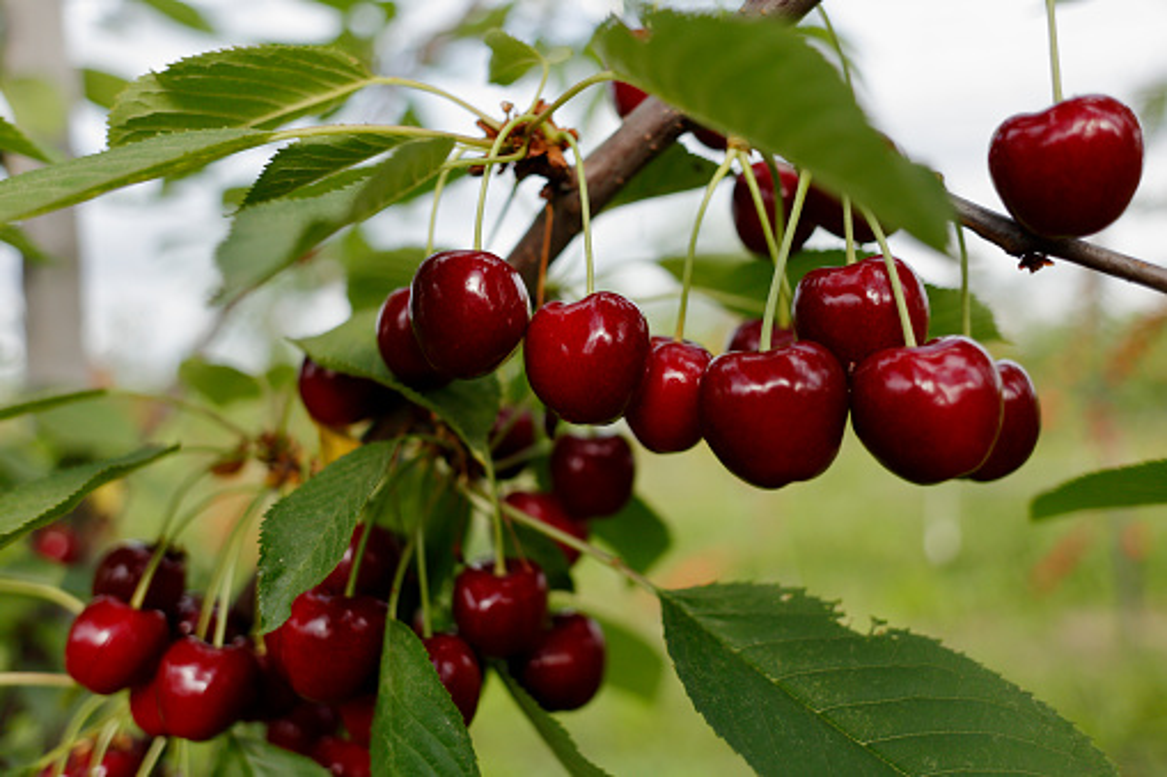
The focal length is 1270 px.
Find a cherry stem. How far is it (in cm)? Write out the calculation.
Location: (693, 244)
Edges: (675, 338), (727, 154)
Apparent size = sqrt((727 - 675)^2 + (338 - 154)^2) = 191 px
Real size: about 3.7 cm
Depth = focal length * real size / apparent size = 1270 * 3.7 / 191 = 24.6 cm
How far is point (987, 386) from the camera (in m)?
0.20
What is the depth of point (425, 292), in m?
0.22
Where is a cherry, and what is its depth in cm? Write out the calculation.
Location: (1067, 166)
Edges: (998, 193), (1140, 136)
Apparent size = sqrt((1140 - 998)^2 + (193 - 136)^2) = 153 px
Real size: about 2.6 cm
Depth = focal length * real size / apparent size = 1270 * 2.6 / 153 = 21.6 cm
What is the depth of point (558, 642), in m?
0.27
